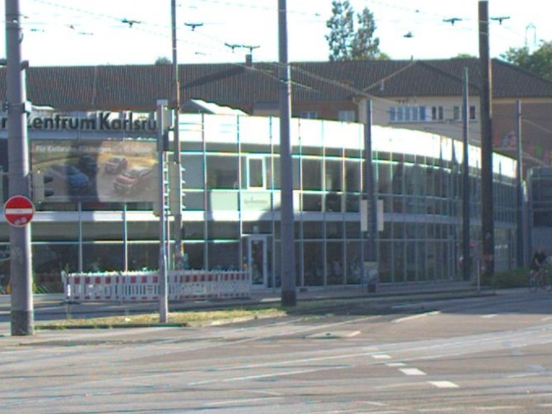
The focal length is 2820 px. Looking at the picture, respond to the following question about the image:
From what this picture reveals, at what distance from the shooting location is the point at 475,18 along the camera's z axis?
49329mm

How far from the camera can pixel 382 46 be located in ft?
184

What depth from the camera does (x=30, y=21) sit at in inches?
2166

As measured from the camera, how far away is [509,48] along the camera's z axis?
60.3 m
